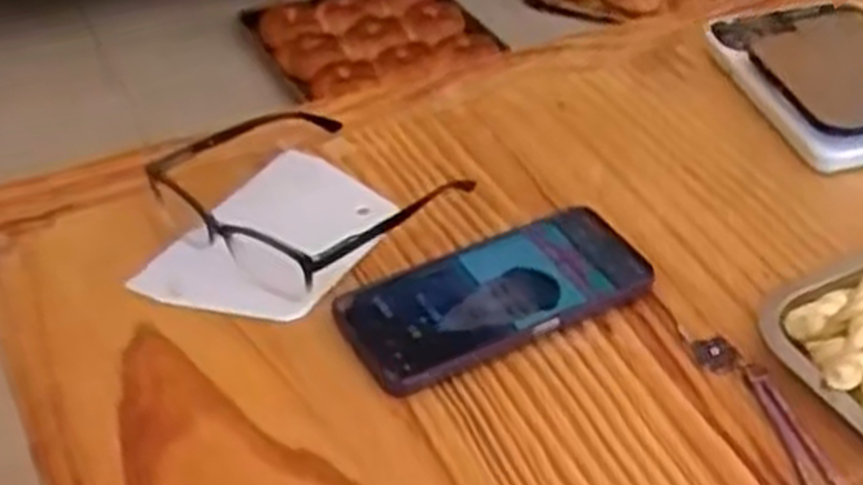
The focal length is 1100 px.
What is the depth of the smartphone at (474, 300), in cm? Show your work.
Edge pixels: (355, 355), (627, 242)
Actual size across the line of sight ≈ 15.8 cm
Size in the image = √((627 - 355)² + (355 - 242)²) = 295 px
Depth = focal length × actual size / size in the image = 1100 × 15.8 / 295 = 58.9 cm
